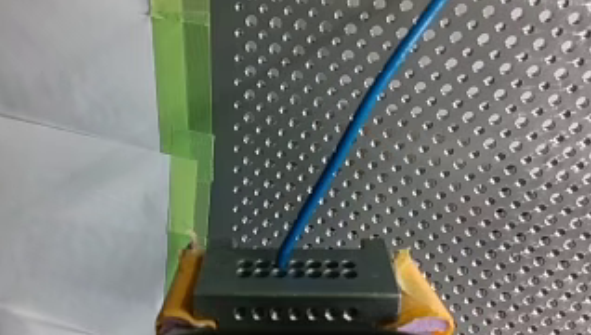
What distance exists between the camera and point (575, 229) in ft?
1.542

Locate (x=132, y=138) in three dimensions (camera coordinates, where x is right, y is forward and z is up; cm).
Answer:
(-15.0, 51.5, 2.6)

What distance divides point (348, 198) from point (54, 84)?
286mm

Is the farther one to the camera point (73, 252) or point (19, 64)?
point (73, 252)

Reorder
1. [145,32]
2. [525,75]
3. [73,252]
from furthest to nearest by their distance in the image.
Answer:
[73,252] > [145,32] > [525,75]

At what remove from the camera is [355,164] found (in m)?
0.483

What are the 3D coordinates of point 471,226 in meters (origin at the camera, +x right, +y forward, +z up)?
(0.152, 0.486, -0.051)

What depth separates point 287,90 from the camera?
0.471 meters

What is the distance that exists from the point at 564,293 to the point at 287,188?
0.260m

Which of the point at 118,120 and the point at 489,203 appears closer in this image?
the point at 489,203

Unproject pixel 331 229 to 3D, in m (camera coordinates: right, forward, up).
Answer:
(0.033, 0.511, -0.057)

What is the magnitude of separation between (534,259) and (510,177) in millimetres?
81

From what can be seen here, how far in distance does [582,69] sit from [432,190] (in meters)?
0.145

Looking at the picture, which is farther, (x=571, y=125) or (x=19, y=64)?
(x=19, y=64)

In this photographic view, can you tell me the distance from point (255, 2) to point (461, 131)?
0.638 feet

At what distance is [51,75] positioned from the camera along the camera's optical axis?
1.669 feet

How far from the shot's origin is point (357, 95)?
461mm

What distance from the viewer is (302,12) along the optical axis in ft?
1.458

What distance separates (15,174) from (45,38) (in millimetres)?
150

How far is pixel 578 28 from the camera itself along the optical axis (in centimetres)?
41.4

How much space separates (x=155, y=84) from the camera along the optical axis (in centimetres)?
48.9

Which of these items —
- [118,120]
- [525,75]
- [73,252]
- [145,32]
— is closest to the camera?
[525,75]

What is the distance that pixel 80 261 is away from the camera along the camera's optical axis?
589 mm
